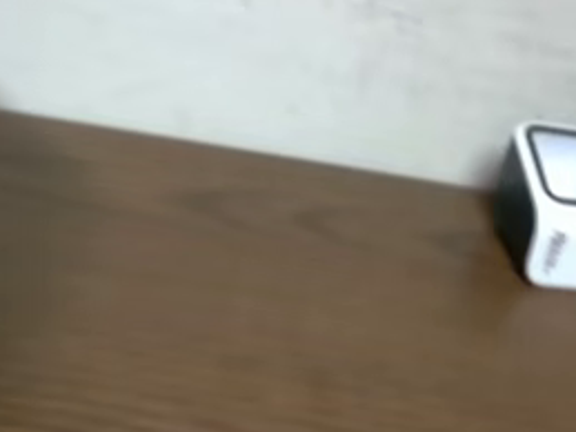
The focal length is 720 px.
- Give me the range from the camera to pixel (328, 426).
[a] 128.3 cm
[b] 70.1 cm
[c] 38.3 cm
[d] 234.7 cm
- c
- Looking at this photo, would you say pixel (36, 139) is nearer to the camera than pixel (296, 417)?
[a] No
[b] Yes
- a
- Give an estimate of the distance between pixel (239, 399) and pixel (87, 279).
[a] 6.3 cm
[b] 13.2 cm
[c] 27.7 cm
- b
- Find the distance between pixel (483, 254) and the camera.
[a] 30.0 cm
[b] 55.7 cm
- b
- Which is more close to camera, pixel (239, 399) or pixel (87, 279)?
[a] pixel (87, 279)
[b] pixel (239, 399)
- b
